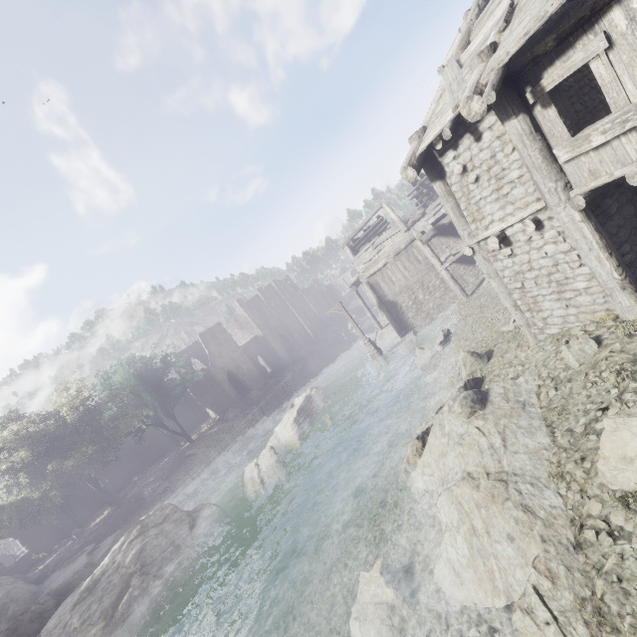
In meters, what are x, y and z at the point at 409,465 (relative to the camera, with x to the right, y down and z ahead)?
(2.72, 4.39, 9.52)

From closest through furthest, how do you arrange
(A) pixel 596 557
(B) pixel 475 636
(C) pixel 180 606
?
1. (A) pixel 596 557
2. (B) pixel 475 636
3. (C) pixel 180 606

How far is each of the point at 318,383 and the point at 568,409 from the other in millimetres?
27691

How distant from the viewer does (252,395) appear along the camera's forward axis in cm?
3841

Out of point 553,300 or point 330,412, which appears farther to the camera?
point 330,412

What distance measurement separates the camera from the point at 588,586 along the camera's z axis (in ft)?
13.7

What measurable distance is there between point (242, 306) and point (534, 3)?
44525 mm

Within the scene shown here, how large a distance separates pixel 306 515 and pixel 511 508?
9.68m

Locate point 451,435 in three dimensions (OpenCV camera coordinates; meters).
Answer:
(3.57, 3.14, 8.56)

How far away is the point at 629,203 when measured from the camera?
23.0ft

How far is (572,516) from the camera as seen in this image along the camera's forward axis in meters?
4.97

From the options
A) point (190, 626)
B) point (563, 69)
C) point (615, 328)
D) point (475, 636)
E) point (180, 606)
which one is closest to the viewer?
point (475, 636)

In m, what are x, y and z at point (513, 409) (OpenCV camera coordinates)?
(4.73, 2.22, 7.75)

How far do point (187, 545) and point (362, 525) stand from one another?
9.89 m

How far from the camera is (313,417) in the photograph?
22.5 meters

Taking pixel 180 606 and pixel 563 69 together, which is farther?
pixel 180 606

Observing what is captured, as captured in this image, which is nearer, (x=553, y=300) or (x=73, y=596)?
(x=553, y=300)

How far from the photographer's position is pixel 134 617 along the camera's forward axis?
39.8 feet

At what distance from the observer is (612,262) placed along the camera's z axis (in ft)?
21.7

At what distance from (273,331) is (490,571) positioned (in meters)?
45.4

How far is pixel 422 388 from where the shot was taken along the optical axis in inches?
579

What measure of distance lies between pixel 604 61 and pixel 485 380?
8.33 meters

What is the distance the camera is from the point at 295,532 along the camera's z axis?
12.5 metres
